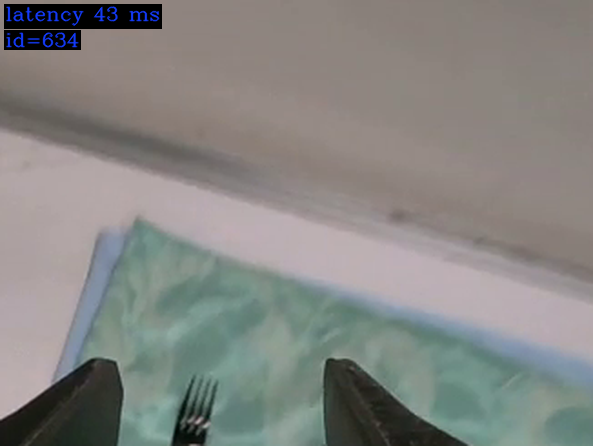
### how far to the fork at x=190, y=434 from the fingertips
36.1 cm

